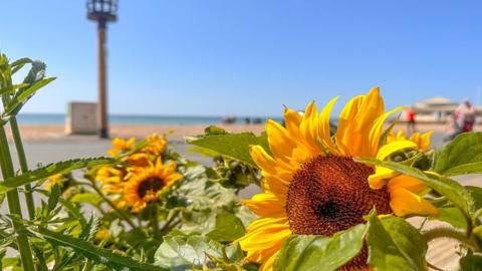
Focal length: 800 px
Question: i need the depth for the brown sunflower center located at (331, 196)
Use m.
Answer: Close to 0.702m.

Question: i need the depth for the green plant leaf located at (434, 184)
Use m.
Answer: Close to 0.688m.

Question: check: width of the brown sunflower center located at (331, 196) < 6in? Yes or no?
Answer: yes

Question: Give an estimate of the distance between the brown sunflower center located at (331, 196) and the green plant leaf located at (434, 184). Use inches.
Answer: Roughly 3.5in.

